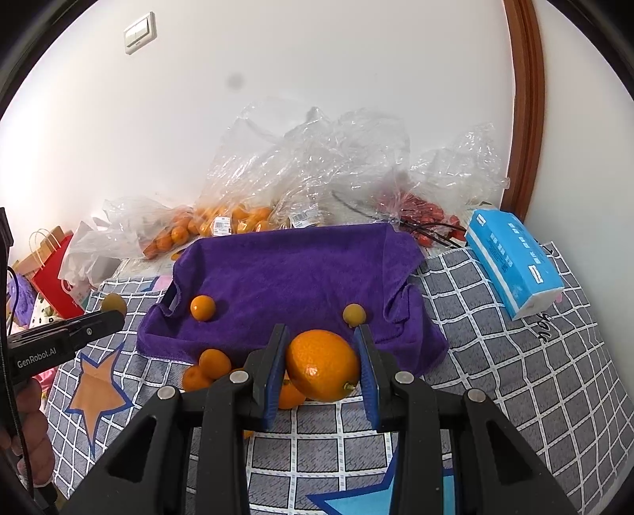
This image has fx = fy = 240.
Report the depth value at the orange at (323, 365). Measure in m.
0.090 m
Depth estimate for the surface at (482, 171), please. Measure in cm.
33.6 cm
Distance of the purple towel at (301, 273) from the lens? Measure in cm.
34.3 cm
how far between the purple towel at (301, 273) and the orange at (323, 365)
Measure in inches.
10.1 in
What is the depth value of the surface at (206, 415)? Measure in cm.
5.5 cm
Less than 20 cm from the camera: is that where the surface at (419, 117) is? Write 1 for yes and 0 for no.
0
